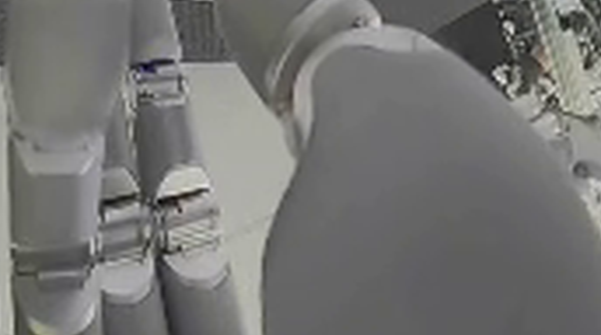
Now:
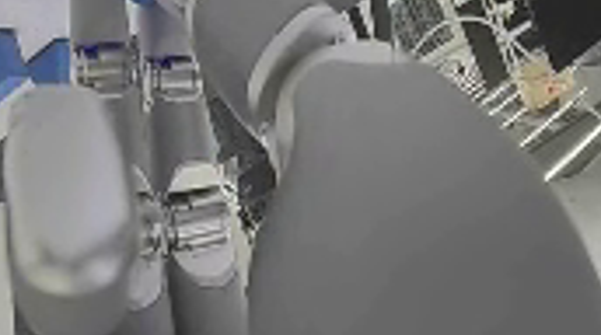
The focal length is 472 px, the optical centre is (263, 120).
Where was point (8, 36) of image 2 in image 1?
out of view
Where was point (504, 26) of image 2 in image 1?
out of view
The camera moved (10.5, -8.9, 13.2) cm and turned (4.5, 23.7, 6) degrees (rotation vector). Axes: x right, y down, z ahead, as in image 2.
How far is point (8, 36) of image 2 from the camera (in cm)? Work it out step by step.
Match in image 1: out of view, so can't triangulate
Depth by eye ≈ 16.8 cm
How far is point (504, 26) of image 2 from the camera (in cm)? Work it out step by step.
Match in image 1: out of view, so can't triangulate
Depth by eye ≈ 301.8 cm
